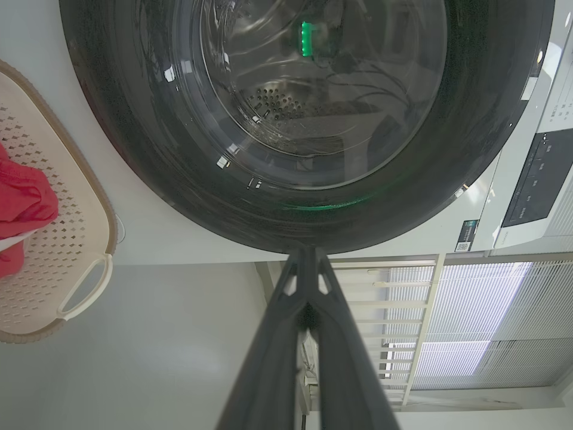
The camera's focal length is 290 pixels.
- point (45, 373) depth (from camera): 47.2 centimeters
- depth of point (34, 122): 36.5 centimeters
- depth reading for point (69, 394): 51.1 centimeters
